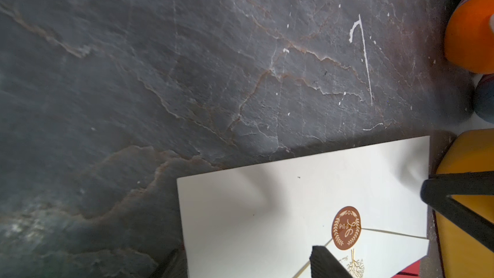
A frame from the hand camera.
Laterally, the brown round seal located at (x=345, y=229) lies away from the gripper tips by 0.08 m right.
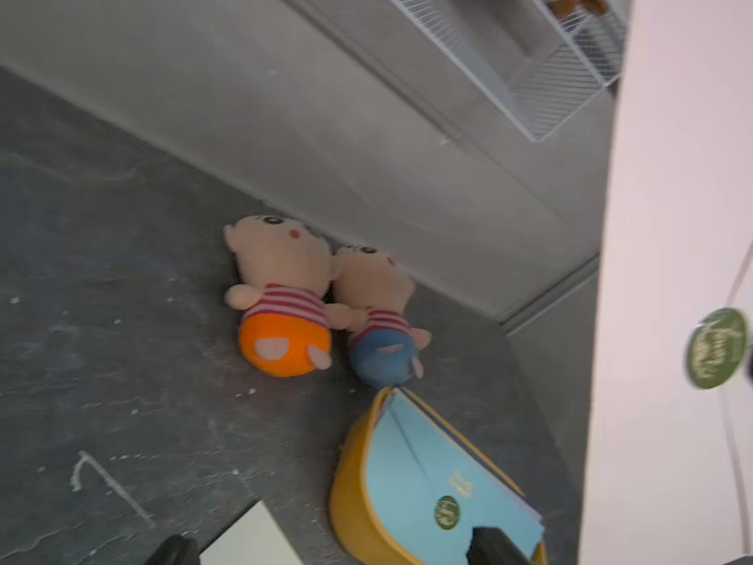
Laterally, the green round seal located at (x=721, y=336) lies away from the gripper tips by 0.14 m right.
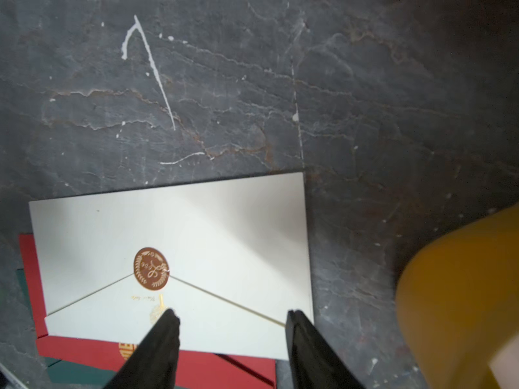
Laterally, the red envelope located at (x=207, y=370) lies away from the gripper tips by 0.02 m left.
